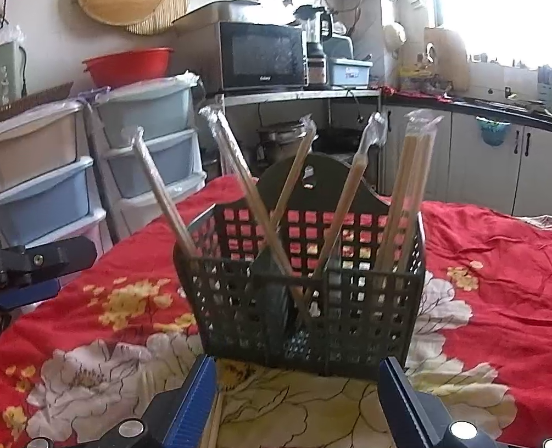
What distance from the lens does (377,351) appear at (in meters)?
0.227

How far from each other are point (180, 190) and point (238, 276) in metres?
0.886

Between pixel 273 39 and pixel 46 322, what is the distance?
1.182 meters

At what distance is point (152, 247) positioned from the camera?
0.502m

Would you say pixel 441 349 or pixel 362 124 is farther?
pixel 362 124

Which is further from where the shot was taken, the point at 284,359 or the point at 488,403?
the point at 284,359

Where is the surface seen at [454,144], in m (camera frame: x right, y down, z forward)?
(0.975, -0.479, 1.664)

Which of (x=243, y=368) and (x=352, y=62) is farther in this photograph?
(x=352, y=62)

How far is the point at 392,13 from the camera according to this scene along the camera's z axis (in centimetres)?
196.0

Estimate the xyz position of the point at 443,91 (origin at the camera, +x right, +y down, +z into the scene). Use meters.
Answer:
(1.054, -0.904, 1.888)

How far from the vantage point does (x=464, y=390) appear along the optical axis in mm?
198

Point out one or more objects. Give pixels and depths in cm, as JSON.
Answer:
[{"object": "cloth-covered table", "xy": [547, 303], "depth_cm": 27.8}]

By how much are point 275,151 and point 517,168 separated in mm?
1268

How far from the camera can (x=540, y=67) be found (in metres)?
1.518

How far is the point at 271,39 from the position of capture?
114.9cm

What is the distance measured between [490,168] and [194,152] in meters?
1.496

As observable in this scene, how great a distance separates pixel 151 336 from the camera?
30.4 centimetres

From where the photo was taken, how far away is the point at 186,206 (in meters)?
0.658
